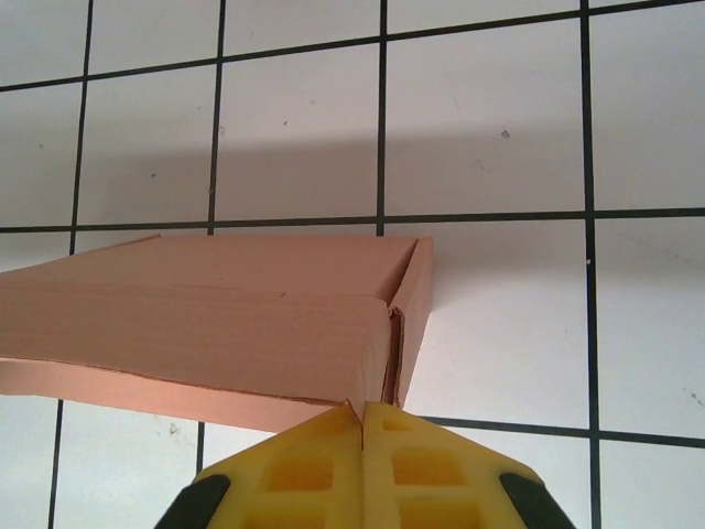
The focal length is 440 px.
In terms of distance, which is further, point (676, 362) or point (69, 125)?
point (69, 125)

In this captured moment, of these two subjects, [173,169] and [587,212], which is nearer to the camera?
[587,212]

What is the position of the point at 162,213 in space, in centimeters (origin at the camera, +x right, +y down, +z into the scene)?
(-11.4, -3.4, 26.1)

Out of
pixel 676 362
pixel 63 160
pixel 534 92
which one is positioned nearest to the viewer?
pixel 676 362

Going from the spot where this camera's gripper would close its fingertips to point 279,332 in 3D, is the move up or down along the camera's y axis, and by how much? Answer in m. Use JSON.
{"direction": "up", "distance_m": 0.019}

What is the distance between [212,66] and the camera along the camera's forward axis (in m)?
0.261

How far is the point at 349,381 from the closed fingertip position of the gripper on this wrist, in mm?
13

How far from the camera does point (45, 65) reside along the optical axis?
0.966ft

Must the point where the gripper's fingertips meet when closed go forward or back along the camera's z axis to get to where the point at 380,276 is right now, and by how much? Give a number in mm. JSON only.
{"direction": "forward", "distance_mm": 54}

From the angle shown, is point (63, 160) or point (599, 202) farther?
point (63, 160)

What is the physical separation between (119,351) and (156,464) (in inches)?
7.09

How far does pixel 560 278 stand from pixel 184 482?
227mm

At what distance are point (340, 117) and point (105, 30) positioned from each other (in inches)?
7.08

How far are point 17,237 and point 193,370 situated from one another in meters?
0.273

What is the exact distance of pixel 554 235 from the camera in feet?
0.675

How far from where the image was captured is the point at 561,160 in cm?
20.8

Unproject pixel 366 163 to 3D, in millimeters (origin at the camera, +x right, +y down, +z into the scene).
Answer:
(7, -56, 232)

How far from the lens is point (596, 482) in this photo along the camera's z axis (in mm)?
192

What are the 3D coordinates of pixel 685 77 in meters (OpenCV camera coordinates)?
(0.153, -0.088, 0.197)

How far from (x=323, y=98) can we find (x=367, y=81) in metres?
0.026

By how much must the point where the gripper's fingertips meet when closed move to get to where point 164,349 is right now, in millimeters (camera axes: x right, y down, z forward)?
(-47, -15, 10)

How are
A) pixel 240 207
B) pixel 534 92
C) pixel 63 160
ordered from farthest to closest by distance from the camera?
pixel 63 160
pixel 240 207
pixel 534 92

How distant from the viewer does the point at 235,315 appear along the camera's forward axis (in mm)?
114

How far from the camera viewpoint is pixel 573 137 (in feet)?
0.680

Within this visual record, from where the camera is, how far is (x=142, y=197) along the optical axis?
0.871 feet

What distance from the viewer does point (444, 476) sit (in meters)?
0.070

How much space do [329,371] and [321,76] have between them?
200 mm
